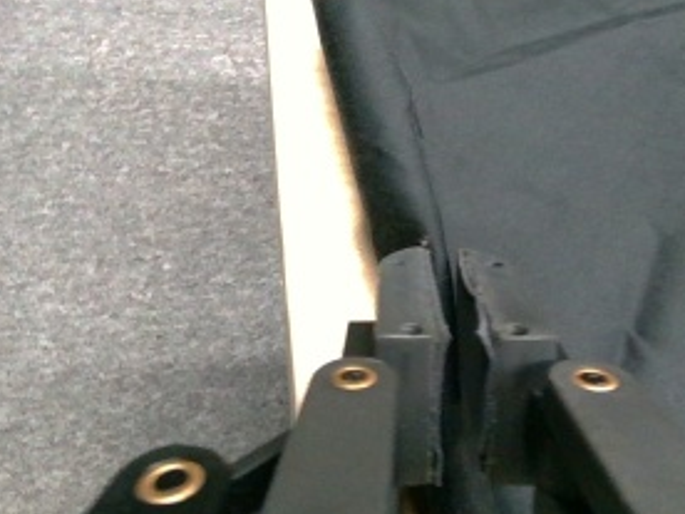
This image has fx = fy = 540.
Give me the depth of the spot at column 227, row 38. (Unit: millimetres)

Close to 1025 millimetres.

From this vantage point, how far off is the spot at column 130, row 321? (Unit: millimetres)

About 798 millimetres.

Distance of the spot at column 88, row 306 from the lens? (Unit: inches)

The camera is 31.5 inches from the spot at column 88, row 306.

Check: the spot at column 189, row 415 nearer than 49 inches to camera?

yes

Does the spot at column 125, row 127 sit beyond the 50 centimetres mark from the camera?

yes

